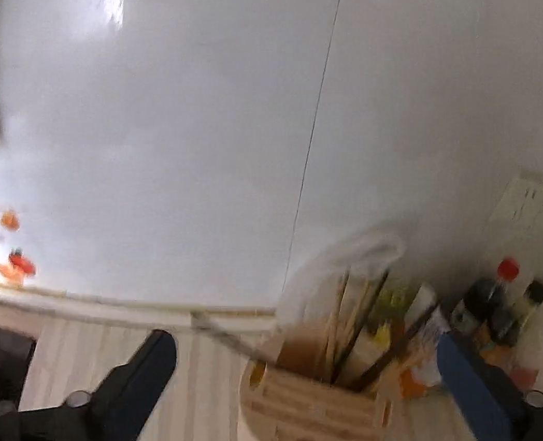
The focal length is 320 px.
**Question:** need distance the spot at pixel column 401, row 160 to the spot at pixel column 319, row 154
Use inches. Number only.
**Answer:** 3.5

**Question:** need distance the spot at pixel column 266, row 309 to the spot at pixel column 434, row 254
Use inches. Number only.
**Answer:** 10.4

**Question:** need distance the spot at pixel column 242, row 208 to the spot at pixel column 383, row 412
Use inches. Number only.
**Answer:** 9.9

**Question:** How far back from the lens is the spot at pixel column 266, row 309? Use inches. Number only.
**Answer:** 18.6

**Question:** quick check: the spot at pixel column 434, row 254 or the spot at pixel column 383, row 412 closer to cam?
**Answer:** spot at pixel column 383, row 412

